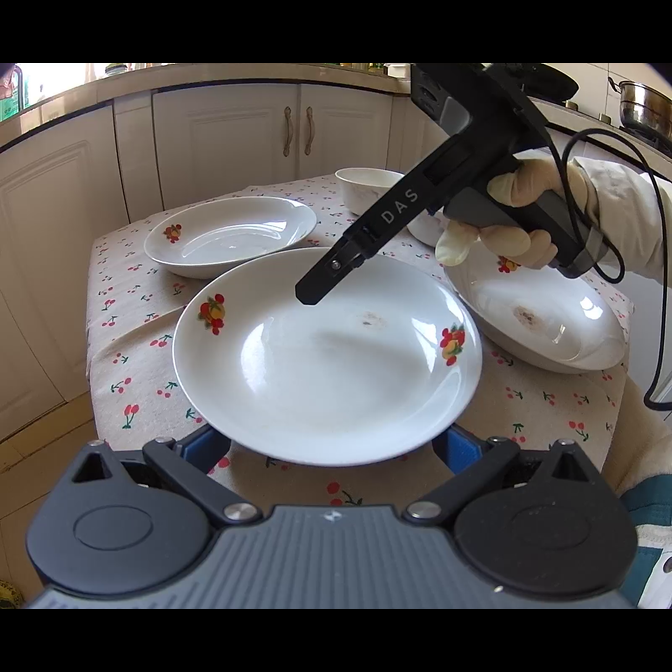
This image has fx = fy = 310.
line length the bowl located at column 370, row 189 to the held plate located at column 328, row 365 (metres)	0.256
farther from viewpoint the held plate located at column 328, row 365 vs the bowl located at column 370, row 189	bowl
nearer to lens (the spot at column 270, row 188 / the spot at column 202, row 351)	spot at column 202, row 351
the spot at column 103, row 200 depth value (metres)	0.482
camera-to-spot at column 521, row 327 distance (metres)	0.223
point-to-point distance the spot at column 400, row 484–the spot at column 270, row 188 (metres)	0.507
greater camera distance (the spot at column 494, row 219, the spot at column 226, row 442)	spot at column 494, row 219
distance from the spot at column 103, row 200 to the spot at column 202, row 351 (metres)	0.609
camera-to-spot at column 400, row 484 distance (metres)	0.139
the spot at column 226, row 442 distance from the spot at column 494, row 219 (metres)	0.182
